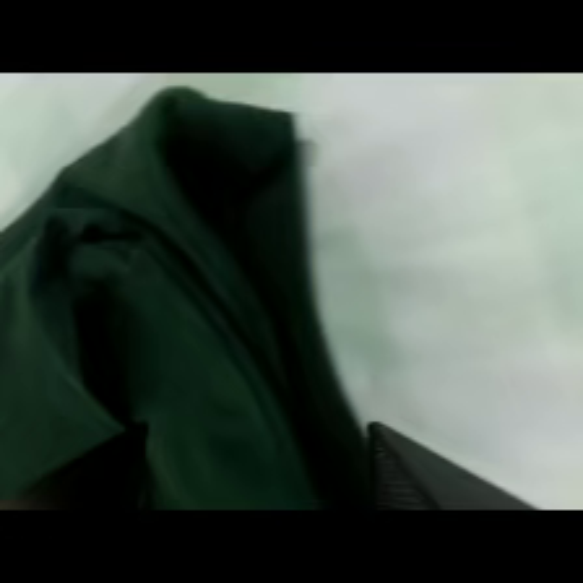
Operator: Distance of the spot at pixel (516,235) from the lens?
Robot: 5.9 inches
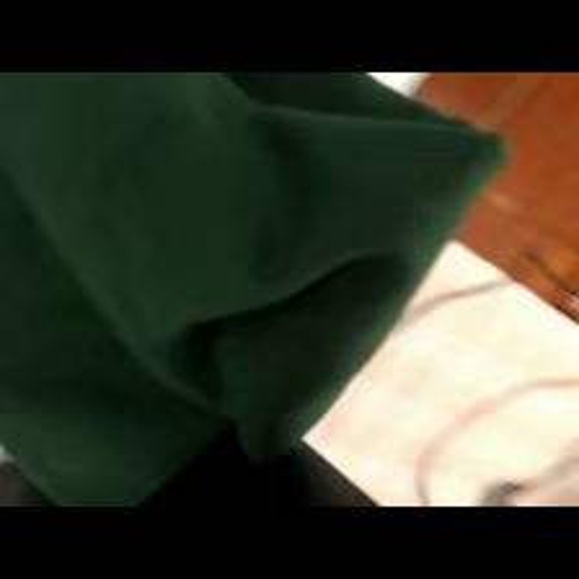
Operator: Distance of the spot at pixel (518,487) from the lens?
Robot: 29.5 inches
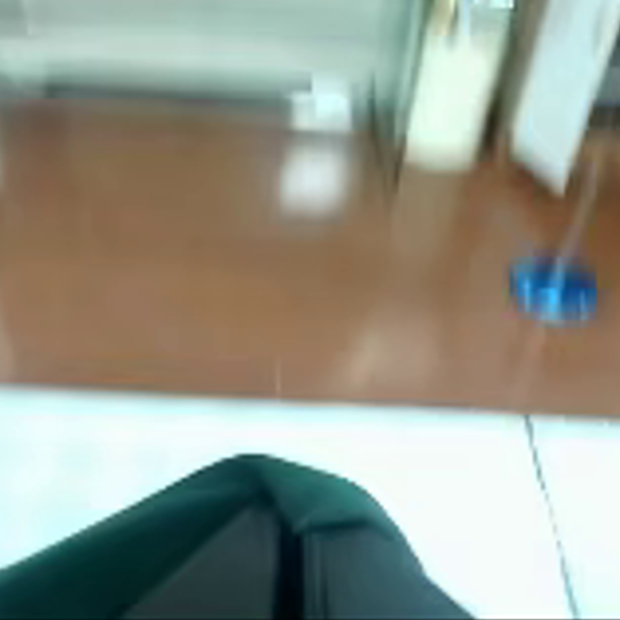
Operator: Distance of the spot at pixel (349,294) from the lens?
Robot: 46.3 inches
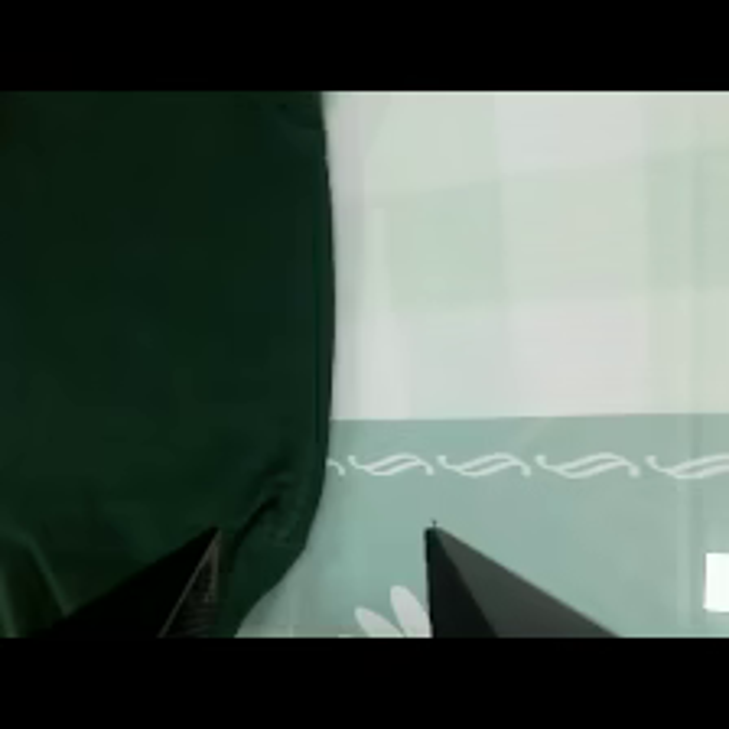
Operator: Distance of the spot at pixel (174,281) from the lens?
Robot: 11.9 inches
